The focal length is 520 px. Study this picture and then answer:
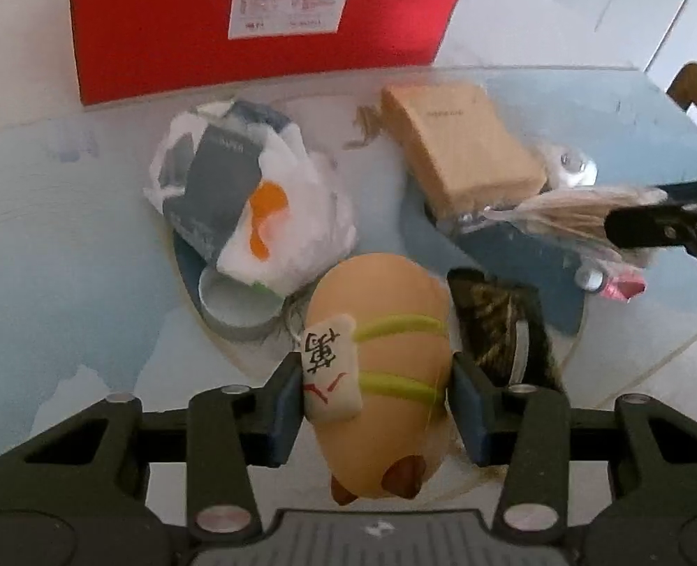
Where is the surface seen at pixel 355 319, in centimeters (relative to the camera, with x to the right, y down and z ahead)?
(0.2, 1.0, 14.1)

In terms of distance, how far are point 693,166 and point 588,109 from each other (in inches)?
4.87

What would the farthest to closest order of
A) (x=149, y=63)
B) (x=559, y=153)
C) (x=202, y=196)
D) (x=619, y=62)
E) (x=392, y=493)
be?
1. (x=619, y=62)
2. (x=559, y=153)
3. (x=149, y=63)
4. (x=202, y=196)
5. (x=392, y=493)

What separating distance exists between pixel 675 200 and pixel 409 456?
182 millimetres

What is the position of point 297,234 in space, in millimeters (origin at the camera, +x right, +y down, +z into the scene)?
(-21, -20, 218)

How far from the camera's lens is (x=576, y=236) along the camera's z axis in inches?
9.13

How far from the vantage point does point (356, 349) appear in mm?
137

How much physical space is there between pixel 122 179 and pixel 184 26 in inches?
4.07

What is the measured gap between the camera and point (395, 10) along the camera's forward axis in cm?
33.9

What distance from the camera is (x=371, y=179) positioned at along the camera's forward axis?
0.31 m

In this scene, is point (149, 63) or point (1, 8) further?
point (1, 8)

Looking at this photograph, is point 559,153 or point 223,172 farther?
point 559,153

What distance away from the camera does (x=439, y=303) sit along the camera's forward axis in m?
0.15

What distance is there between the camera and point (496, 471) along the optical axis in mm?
218

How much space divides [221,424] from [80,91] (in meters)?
0.29

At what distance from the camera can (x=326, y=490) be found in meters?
0.20

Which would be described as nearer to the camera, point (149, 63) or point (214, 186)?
point (214, 186)

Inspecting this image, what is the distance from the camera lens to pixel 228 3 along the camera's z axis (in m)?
0.28

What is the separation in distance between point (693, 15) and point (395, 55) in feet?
6.41

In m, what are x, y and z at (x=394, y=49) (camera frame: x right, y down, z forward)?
(0.034, -0.180, 0.375)

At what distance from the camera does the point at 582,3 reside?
6.592 feet

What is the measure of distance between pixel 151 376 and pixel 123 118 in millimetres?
177

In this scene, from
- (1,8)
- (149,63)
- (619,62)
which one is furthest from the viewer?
(619,62)
